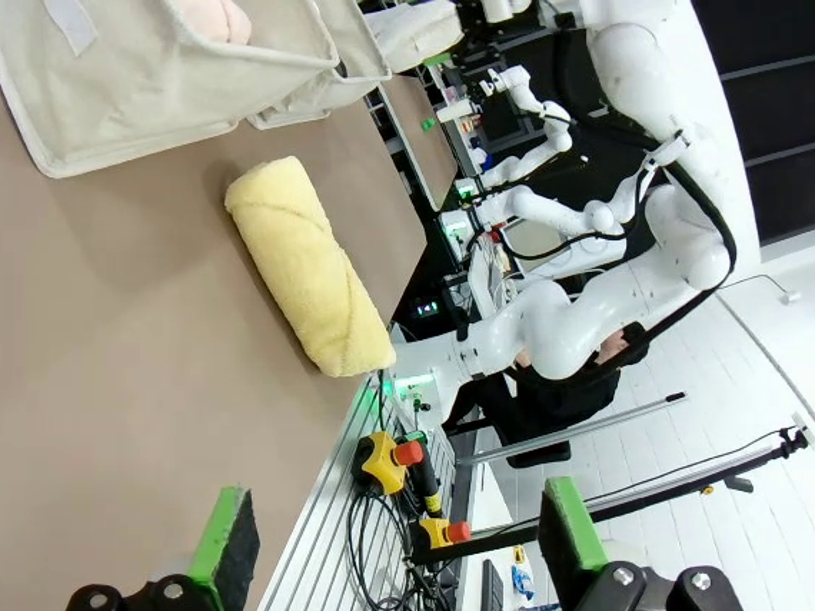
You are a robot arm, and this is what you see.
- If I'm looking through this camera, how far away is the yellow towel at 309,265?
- 45.1 centimetres
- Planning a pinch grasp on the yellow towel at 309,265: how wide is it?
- 8.0 centimetres
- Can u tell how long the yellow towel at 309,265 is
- 21.4 centimetres
